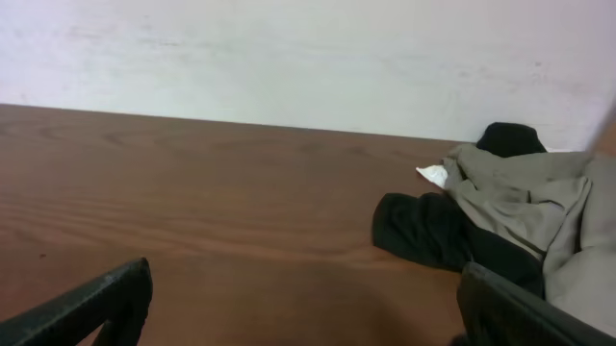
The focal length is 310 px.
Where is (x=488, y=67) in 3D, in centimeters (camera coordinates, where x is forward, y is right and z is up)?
(54.7, 32.4, 18.4)

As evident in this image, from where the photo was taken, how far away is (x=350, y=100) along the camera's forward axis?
0.585 m

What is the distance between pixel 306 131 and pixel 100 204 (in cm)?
35.6

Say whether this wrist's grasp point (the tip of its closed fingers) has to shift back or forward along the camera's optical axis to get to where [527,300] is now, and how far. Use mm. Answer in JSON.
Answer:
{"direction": "back", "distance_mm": 25}

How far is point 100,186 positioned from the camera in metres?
0.397

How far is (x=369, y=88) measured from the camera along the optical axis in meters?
0.572

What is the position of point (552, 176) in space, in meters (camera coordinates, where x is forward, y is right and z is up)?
(0.399, 0.320, -0.006)

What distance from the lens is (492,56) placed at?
0.537 m

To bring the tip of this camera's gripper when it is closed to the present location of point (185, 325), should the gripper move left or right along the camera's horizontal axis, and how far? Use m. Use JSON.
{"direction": "left", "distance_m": 0.096}

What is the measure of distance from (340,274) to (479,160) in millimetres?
281

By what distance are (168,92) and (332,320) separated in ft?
1.675

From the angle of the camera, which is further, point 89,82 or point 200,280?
point 89,82

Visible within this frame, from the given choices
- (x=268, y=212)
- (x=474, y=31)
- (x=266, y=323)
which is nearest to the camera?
(x=266, y=323)

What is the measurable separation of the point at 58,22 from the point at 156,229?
1.493ft

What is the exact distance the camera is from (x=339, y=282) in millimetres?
298

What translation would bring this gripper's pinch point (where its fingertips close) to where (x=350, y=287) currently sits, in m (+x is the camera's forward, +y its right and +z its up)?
(0.199, 0.043, -0.075)

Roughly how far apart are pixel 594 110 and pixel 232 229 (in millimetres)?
687

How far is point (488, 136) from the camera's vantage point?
0.573 metres

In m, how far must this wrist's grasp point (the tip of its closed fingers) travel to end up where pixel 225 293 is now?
0.210

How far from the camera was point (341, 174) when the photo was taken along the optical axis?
471 millimetres

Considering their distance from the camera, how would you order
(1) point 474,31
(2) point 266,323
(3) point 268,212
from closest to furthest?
1. (2) point 266,323
2. (3) point 268,212
3. (1) point 474,31

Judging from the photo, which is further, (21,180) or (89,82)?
(89,82)

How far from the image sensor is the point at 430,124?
1.982 feet

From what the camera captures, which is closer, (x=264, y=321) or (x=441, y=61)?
(x=264, y=321)

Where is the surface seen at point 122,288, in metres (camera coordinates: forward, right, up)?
(0.081, -0.047, -0.031)

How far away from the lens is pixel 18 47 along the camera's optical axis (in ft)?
1.822

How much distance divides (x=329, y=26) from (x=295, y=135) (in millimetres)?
195
